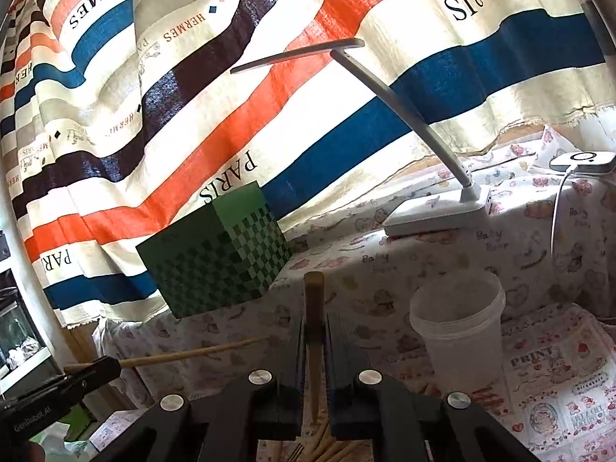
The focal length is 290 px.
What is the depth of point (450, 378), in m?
0.25
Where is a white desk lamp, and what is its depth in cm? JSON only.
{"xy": [455, 208], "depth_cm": 28.1}
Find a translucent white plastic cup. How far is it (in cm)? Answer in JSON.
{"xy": [455, 311], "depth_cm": 28.4}
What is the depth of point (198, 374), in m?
0.47
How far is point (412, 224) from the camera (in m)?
0.31
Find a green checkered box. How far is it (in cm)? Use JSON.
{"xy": [218, 257], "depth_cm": 34.0}
